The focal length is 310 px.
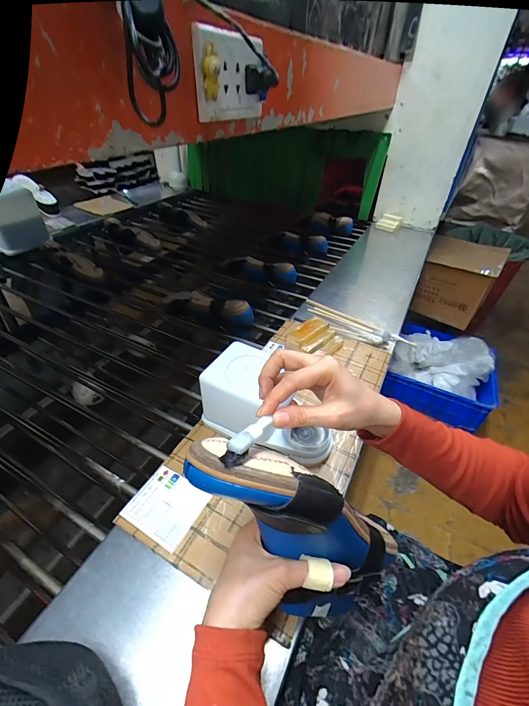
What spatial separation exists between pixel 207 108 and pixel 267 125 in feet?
0.519

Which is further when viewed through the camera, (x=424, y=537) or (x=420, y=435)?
(x=424, y=537)

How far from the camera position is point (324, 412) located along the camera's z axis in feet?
0.896

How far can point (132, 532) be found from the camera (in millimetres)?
368

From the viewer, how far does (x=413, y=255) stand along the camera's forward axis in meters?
1.102

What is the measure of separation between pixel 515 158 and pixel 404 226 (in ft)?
4.044

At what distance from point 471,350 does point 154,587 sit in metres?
1.483

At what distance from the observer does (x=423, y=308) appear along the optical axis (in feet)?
4.866

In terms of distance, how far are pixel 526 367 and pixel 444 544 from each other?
1351mm

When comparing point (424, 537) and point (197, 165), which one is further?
point (197, 165)

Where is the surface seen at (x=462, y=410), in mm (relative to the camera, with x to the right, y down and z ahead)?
(796, 230, 1252)

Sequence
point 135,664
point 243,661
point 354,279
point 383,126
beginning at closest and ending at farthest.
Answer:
point 243,661
point 135,664
point 354,279
point 383,126

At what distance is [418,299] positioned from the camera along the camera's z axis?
146.5 cm

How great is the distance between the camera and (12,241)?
0.982 meters

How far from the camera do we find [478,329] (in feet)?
7.363

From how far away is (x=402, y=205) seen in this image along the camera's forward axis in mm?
1251

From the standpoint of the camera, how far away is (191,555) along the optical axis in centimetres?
35.1

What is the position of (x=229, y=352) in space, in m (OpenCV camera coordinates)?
(-0.051, -0.001, 0.461)

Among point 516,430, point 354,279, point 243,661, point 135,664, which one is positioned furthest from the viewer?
point 516,430

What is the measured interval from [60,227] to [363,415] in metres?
1.289

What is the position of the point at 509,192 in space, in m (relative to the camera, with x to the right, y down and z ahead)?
(1.543, -1.010, 1.960)

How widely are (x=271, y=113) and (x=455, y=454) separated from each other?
1.590 ft
